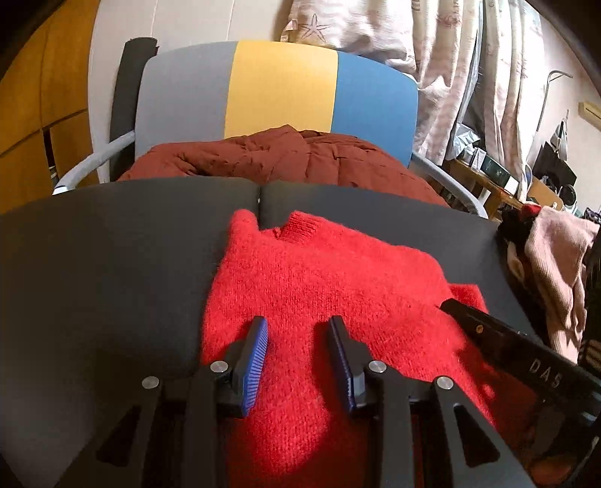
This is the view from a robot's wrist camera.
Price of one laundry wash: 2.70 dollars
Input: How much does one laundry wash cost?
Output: 2.70 dollars
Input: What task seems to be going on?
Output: Handling or folding a cloth item
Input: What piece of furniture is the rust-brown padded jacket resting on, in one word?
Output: Chair
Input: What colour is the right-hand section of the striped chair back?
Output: The right-hand section of the chair back is blue.
Input: How far is the rust-brown jacket @ x=270, y=158 located from the dark table @ x=101, y=263? No need to be exact. Reply in plain English.
Output: The rust-brown jacket @ x=270, y=158 and the dark table @ x=101, y=263 are 0.41 m apart.
